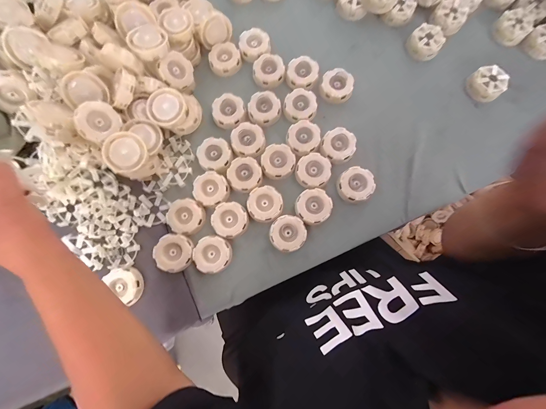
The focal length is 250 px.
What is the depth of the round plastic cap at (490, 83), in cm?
46.1
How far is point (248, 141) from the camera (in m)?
0.440
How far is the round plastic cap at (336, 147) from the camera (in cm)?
45.6
